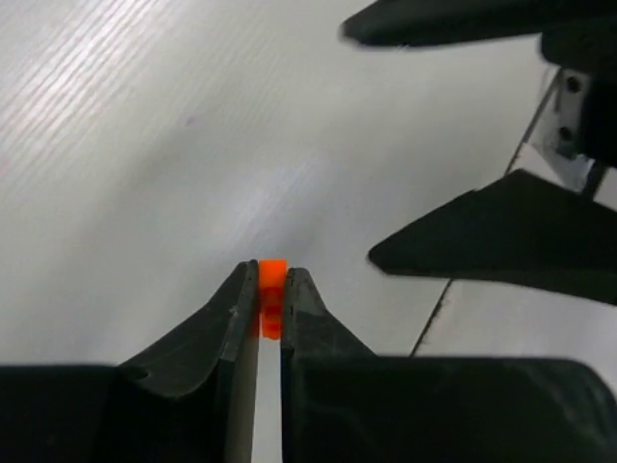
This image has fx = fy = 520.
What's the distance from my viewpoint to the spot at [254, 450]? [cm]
36.9 cm
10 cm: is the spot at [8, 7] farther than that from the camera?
yep
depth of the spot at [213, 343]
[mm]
90 mm
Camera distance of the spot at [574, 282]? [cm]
16.1 cm
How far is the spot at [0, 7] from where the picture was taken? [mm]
267 mm
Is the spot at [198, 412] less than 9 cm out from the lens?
yep
